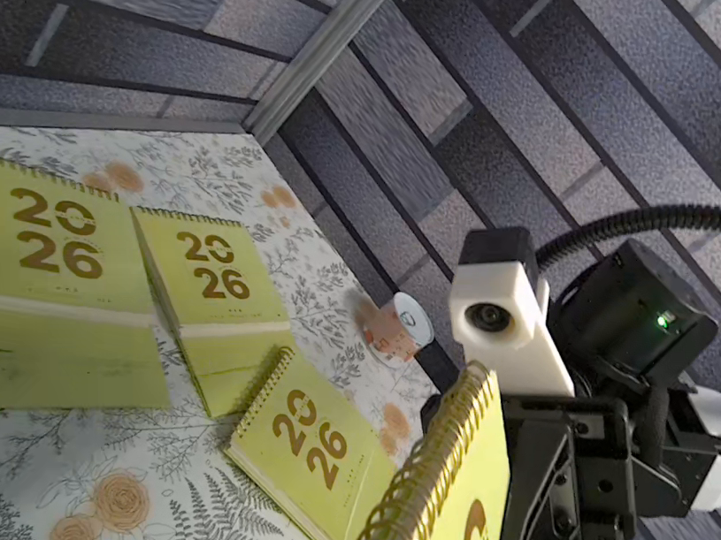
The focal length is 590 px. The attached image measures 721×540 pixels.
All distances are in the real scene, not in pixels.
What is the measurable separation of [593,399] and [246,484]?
0.332m

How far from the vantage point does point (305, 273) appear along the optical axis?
2.589ft

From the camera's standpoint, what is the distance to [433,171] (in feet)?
2.874

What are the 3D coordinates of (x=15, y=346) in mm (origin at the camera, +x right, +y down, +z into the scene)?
(-242, 50, 439)

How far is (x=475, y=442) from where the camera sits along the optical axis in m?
0.173

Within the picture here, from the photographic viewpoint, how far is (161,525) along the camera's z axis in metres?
0.442

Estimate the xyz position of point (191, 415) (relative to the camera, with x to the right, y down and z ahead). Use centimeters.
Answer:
(-14.1, 11.5, 52.1)

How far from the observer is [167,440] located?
0.488 m

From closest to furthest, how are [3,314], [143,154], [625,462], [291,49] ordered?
[625,462] < [3,314] < [143,154] < [291,49]

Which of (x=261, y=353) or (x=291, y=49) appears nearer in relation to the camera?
(x=261, y=353)

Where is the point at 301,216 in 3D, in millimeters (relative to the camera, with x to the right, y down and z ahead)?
(-82, -75, 872)

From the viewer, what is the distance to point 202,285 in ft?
1.993

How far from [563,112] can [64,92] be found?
604mm

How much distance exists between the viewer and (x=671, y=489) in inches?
13.12

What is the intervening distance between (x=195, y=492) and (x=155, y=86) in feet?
1.566

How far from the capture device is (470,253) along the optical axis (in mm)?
265

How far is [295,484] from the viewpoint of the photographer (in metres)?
0.536

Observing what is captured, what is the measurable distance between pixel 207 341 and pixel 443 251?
423mm

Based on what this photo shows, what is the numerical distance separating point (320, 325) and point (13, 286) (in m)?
0.355

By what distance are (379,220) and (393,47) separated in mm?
244

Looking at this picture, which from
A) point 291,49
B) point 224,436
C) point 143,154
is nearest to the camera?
point 224,436

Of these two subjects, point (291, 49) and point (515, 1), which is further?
point (291, 49)

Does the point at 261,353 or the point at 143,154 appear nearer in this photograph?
the point at 261,353
